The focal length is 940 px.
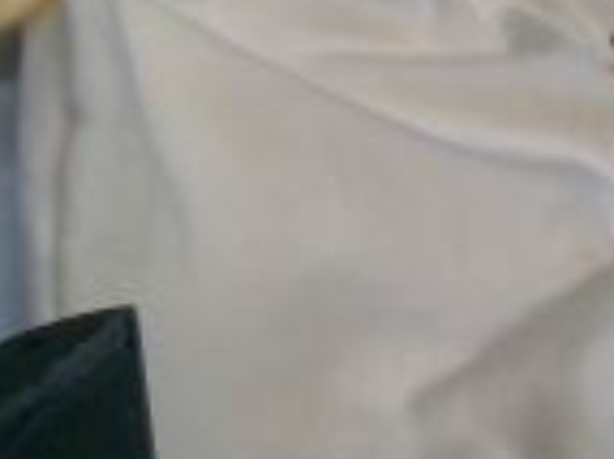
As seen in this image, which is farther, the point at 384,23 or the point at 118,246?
the point at 384,23

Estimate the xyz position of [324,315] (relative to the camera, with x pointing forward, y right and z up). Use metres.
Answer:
(0.212, 0.004, -0.019)

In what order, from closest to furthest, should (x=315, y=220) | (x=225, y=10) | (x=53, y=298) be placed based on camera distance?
(x=53, y=298) → (x=315, y=220) → (x=225, y=10)

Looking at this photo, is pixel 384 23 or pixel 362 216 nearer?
pixel 362 216

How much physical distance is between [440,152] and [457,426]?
7.8 cm

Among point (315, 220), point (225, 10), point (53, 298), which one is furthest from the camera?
point (225, 10)

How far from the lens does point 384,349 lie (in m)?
0.206

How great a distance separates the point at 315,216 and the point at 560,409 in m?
0.075

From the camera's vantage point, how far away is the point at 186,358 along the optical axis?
19.6 centimetres

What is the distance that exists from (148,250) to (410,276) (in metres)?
0.060

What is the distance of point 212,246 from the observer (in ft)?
0.712

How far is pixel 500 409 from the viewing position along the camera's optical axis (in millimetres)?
190

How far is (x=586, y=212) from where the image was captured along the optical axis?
0.239m

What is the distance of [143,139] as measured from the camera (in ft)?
0.682

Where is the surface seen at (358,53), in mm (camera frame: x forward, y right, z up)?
(266, 15, 49)

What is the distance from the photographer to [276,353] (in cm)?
20.2

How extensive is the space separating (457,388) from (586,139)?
107 millimetres

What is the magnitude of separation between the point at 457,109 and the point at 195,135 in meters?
0.077

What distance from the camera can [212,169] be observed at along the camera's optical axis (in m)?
0.223

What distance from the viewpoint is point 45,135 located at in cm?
19.3

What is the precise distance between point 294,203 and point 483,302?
0.050m

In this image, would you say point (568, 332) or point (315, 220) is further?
point (315, 220)

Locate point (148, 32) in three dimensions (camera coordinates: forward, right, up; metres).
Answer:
(0.231, -0.035, 0.045)
